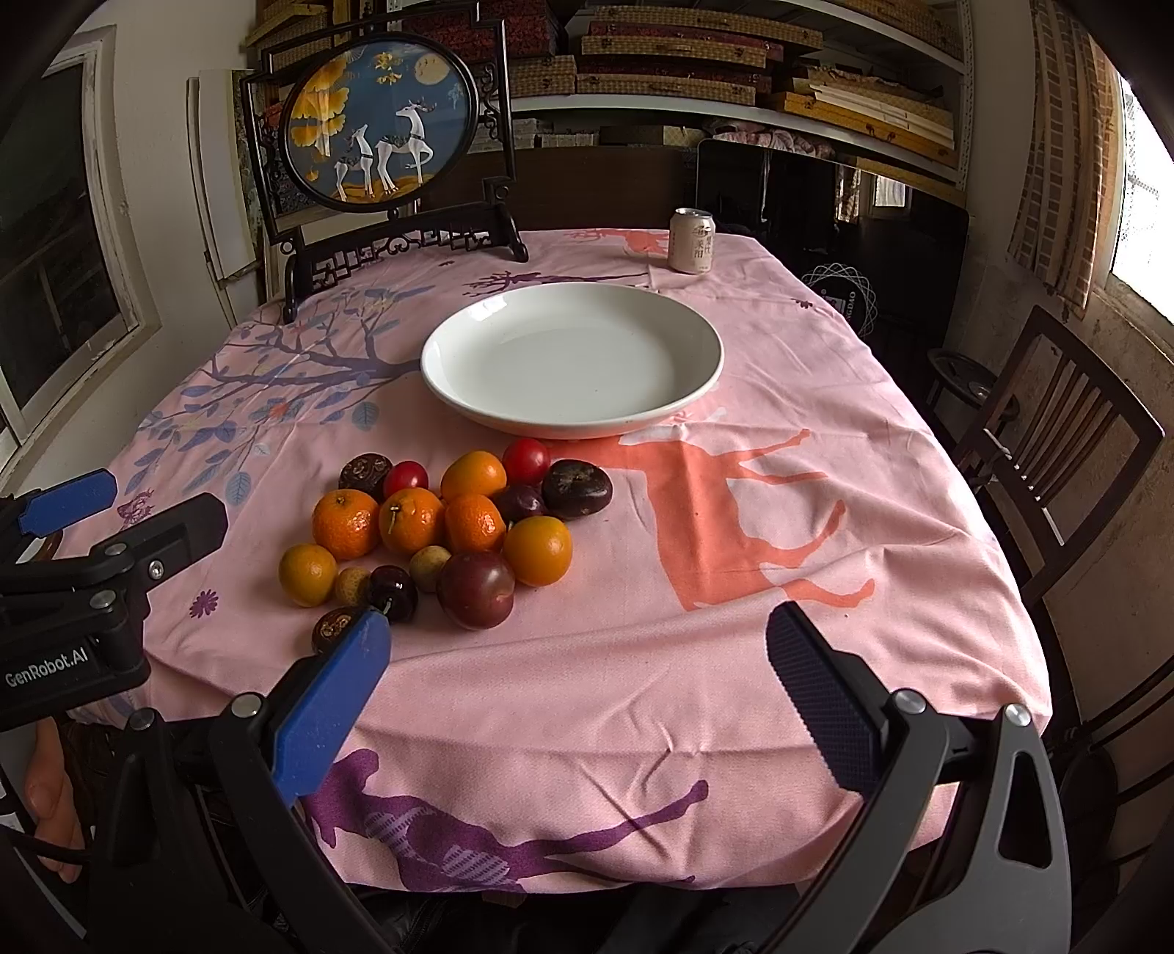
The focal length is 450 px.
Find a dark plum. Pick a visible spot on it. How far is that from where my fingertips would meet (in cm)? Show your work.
Where the fingertips would meet: pixel (585, 603), depth ~ 12.9 cm
Dark plum: pixel (478, 589), depth ~ 20.2 cm
Ahead = object depth - fingertip depth = 20.2 - 12.9 = 7.3 cm
Right of the fingertips ~ -4.9 cm
Down from the fingertips ~ 1.5 cm
Straight-line distance = sqrt(ahead**2 + right**2 + down**2) = sqrt(7.3**2 + (-4.9)**2 + 1.5**2) = 8.9 cm
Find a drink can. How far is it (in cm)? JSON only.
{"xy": [692, 241], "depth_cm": 54.7}
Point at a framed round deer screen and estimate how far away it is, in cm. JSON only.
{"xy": [382, 125], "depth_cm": 46.3}
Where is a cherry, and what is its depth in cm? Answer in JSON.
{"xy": [393, 593], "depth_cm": 20.8}
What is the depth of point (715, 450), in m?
0.31
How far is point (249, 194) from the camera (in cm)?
104.4
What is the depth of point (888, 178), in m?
0.90
